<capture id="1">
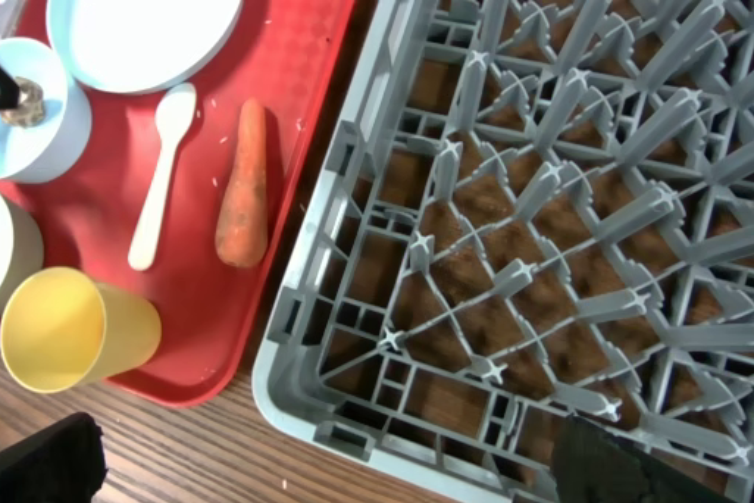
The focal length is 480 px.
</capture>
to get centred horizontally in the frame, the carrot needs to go right.
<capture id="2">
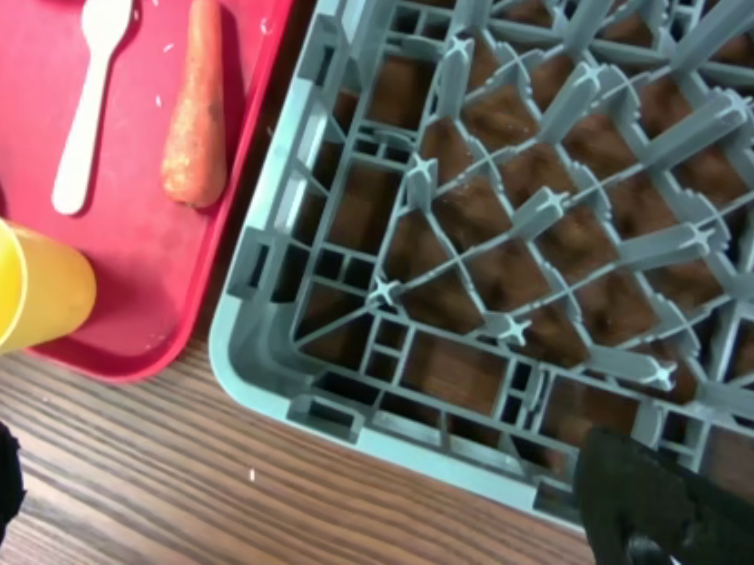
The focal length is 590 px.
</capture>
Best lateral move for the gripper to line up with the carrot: left.
